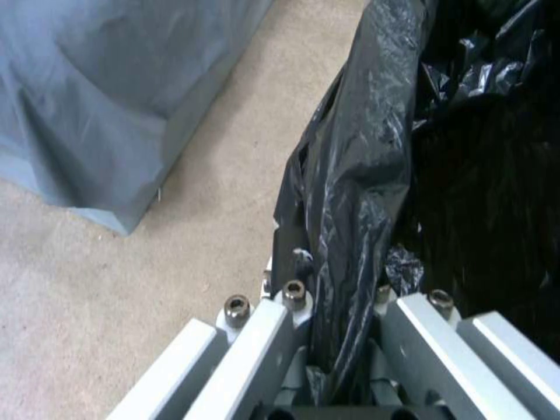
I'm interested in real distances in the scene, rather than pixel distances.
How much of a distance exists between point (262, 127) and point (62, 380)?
48.2cm

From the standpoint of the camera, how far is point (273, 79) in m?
0.70

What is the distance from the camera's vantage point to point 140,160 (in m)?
0.38

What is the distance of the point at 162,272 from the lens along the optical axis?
49.3cm

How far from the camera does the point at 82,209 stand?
0.54 metres

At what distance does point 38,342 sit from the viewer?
0.45 meters

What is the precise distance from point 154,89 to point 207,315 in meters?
0.27

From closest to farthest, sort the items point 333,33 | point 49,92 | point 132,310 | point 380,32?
point 380,32 → point 49,92 → point 132,310 → point 333,33

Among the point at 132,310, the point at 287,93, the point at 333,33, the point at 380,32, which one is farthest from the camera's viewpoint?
the point at 333,33

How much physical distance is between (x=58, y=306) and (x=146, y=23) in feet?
1.24

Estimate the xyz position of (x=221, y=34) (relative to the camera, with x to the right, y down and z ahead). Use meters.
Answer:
(-0.115, -0.264, 0.556)

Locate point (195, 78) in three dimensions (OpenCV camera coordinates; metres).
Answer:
(-0.152, -0.183, 0.513)

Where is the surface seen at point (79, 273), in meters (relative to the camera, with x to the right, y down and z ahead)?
(-0.356, 0.078, 0.506)

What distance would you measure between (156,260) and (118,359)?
0.13m

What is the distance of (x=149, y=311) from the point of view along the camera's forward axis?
46.4 centimetres

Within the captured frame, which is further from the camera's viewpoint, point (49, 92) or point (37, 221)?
point (37, 221)

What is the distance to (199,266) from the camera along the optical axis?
1.613 feet

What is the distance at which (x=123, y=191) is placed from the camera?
1.313 feet

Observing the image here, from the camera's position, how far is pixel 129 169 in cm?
38.4

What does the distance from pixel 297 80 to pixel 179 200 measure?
1.151 ft

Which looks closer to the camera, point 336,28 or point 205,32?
point 205,32

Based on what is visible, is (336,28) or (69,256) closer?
(69,256)

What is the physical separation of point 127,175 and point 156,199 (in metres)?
0.18
